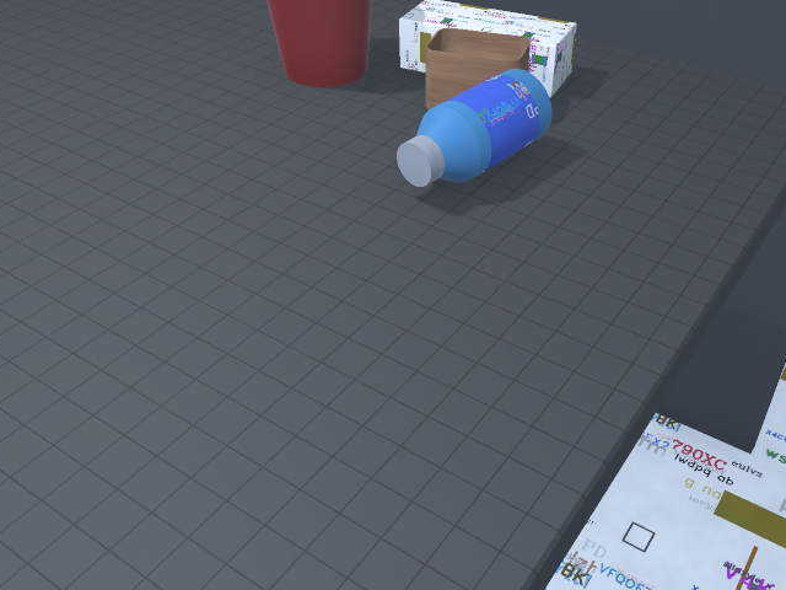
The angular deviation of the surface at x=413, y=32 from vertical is 0°.
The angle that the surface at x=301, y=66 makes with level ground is 83°.
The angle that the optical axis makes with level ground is 39°.
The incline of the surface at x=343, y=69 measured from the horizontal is 83°.
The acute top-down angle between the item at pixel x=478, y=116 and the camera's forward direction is 46°.
